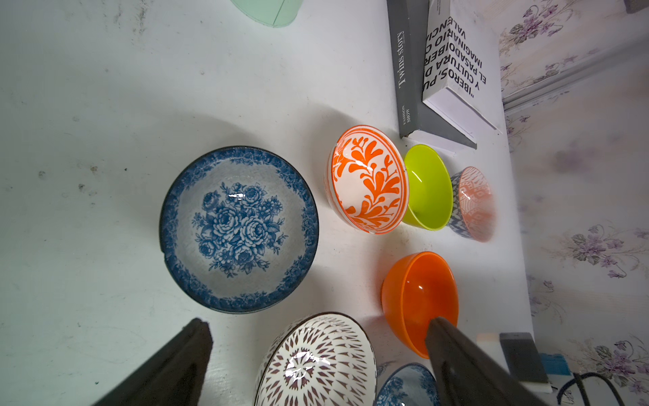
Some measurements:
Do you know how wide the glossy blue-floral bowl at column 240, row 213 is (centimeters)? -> Maybe 11.8 cm.
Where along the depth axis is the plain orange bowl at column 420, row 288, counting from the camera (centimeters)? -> It's roughly 31.6 cm from the lens.
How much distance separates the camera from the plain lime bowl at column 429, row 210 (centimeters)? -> 34.6 cm, roughly.
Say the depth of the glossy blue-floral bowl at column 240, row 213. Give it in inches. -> The depth is 8.5 in.
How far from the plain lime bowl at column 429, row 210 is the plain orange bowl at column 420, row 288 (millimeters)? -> It's about 108 mm.
